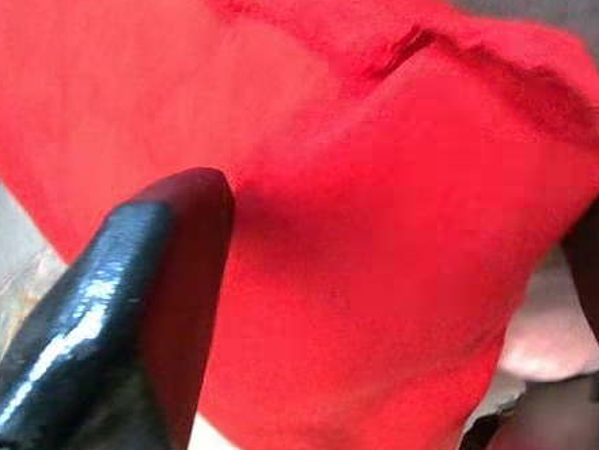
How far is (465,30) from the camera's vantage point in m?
0.076

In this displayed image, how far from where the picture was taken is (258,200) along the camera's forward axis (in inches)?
3.91

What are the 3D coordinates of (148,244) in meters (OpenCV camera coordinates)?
(-0.018, 0.002, 0.068)

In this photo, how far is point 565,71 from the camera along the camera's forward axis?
69 millimetres

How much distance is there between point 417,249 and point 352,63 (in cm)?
3.4

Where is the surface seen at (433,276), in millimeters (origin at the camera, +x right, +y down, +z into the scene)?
(23, 9, 93)

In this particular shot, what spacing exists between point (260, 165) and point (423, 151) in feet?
0.103

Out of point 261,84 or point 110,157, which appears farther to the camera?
point 110,157

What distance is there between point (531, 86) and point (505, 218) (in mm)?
21

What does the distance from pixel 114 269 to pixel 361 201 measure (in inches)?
1.65

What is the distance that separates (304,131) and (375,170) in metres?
0.017

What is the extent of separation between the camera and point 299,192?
0.094 meters

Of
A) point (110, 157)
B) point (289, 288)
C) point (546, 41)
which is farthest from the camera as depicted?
point (110, 157)

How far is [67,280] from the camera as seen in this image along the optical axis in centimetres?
6.5

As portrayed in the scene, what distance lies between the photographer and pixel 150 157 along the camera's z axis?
0.139 m

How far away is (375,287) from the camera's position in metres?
0.098

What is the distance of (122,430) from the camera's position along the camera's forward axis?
63mm

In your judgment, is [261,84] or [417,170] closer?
[417,170]

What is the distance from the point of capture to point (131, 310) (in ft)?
0.202

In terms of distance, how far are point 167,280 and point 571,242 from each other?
61 millimetres

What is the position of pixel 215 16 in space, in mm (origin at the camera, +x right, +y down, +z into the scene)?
(-19, -47, 124)

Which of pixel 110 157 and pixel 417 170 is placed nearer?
pixel 417 170

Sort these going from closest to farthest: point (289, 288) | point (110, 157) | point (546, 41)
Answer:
point (546, 41) < point (289, 288) < point (110, 157)
